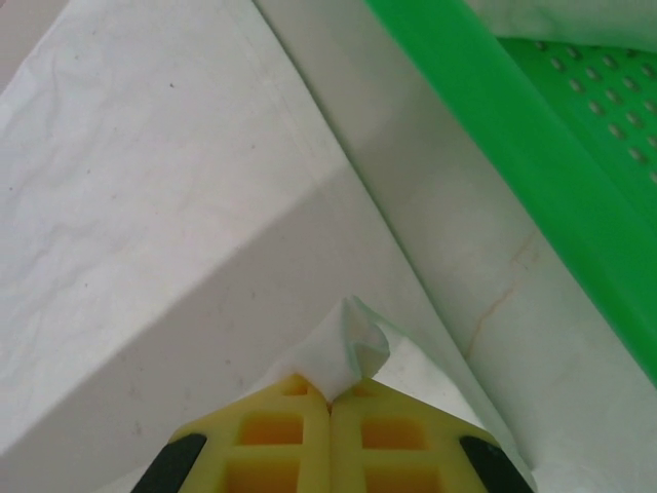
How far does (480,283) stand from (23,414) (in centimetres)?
34.6

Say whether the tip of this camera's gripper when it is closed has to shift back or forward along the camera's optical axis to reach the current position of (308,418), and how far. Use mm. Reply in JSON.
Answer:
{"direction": "back", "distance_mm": 24}

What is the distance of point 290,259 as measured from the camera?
214 millimetres

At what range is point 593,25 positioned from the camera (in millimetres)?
138

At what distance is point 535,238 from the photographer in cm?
16.7

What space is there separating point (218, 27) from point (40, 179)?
7.25 inches

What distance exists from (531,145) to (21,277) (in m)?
0.36

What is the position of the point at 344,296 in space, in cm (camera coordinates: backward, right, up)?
(-20.2, 0.9, -2.5)

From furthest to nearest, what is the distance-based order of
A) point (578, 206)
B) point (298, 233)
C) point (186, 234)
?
point (186, 234) → point (298, 233) → point (578, 206)

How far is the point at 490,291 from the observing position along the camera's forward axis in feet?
0.57

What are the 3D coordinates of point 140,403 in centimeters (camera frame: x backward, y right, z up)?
(-25.8, -12.0, -10.1)

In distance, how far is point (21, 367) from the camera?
309mm

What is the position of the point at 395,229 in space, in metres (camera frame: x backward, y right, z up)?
(-0.192, 0.033, 0.008)

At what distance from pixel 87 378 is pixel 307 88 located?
0.24m

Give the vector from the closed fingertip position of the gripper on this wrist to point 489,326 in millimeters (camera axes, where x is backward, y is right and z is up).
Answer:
(-80, 69, -1)

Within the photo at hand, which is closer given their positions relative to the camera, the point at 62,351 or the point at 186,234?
the point at 186,234

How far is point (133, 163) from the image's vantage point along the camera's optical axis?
0.862 ft

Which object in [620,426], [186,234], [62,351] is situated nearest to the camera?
[620,426]

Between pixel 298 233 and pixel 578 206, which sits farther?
pixel 298 233

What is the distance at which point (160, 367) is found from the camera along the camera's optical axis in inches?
9.89

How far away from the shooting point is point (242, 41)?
0.23m

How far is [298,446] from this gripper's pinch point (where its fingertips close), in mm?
33

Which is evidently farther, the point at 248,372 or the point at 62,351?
the point at 62,351

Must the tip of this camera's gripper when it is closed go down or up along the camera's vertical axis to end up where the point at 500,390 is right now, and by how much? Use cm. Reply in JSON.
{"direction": "down", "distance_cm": 2.8}

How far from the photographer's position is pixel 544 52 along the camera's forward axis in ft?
0.52

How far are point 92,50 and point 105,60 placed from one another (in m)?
0.02

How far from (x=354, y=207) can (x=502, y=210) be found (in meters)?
0.07
